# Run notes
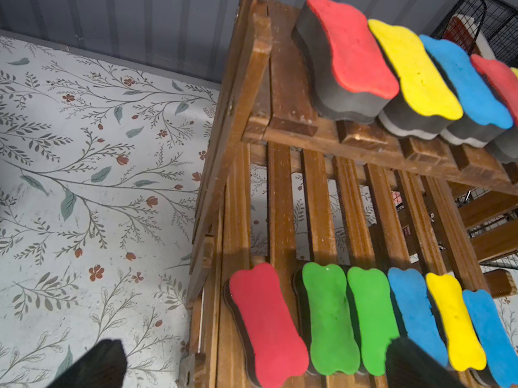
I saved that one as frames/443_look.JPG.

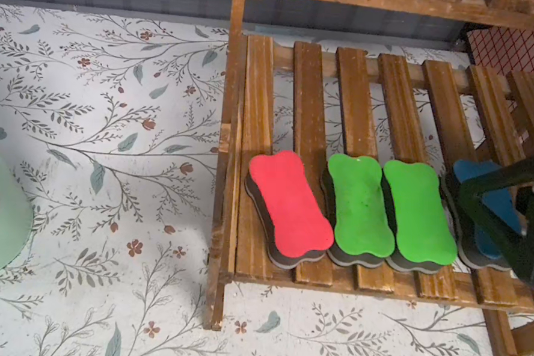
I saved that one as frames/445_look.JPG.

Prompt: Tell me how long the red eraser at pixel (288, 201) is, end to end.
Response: 70 mm

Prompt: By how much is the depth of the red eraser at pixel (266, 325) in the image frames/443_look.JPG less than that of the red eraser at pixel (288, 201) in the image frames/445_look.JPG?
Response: 76 mm

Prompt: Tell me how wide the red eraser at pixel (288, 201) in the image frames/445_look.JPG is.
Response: 38 mm

